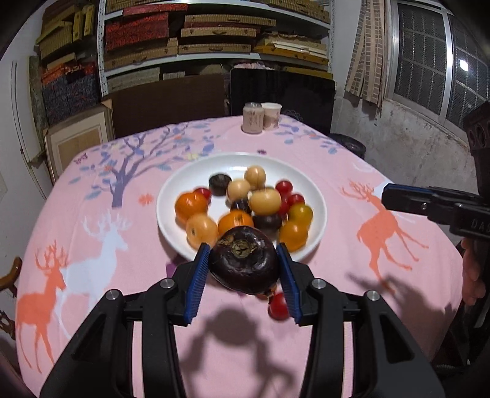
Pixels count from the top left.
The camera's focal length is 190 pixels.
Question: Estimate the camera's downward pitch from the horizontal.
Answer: ~41°.

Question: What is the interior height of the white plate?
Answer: ~0.03 m.

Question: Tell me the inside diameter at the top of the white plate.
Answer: ~0.25 m.

